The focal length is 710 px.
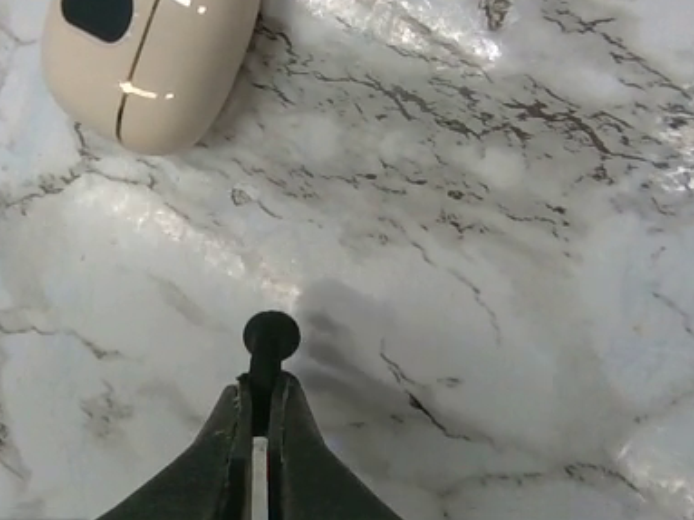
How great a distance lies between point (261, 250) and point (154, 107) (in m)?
0.04

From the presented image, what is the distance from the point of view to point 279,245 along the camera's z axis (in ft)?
0.56

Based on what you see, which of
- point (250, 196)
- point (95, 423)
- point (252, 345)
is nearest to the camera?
point (252, 345)

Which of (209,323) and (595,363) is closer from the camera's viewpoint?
(595,363)

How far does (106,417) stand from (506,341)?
4.35 inches

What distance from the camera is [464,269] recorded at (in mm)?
161

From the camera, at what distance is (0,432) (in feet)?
0.67

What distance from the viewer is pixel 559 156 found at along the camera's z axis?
6.04 inches

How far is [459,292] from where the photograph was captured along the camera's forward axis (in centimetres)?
16.2

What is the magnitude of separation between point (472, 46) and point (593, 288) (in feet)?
0.19

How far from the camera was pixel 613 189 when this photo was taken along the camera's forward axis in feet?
0.50

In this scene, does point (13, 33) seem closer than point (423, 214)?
No

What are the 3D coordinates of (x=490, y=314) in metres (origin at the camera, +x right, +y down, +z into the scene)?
(0.032, 0.012, 0.161)

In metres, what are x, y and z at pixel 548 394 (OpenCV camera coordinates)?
(0.045, 0.030, 0.160)

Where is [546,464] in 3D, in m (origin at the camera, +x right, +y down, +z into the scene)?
(0.045, 0.047, 0.162)

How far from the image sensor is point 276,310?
0.523ft

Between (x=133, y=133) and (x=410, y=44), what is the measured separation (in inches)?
2.49

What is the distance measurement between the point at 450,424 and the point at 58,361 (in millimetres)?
109

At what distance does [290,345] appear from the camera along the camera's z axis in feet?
0.51

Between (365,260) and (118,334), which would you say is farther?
(118,334)

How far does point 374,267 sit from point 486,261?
25 millimetres

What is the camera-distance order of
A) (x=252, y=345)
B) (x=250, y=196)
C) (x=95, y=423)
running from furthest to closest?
(x=95, y=423) → (x=250, y=196) → (x=252, y=345)

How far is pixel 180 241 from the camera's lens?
0.586ft
